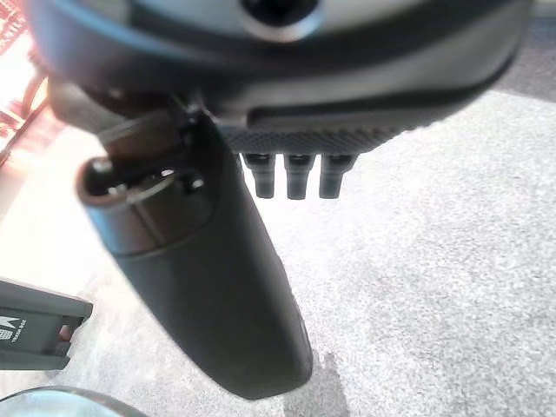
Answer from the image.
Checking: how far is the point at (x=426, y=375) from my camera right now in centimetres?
Somewhere near 34.8 centimetres.

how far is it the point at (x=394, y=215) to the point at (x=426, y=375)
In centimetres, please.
It's about 24.3 centimetres.

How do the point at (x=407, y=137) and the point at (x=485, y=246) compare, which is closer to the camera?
The closer one is the point at (x=485, y=246).

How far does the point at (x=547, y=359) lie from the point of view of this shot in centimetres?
Looks like 29.2 centimetres.

